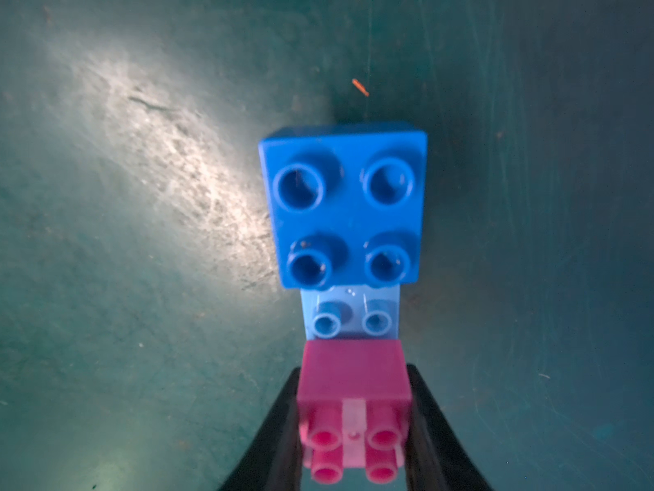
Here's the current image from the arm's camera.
The camera's distance to the dark blue brick @ (344,204) comes out to 0.063 meters.
The camera is separated from point (634,400) by 0.133 meters.
The camera is separated from point (36,238) by 0.104 meters.
From where the picture was taken, the longer light blue brick @ (350,315) is about 0.088 meters away.
From the lens, point (321,340) is about 0.090 meters away.
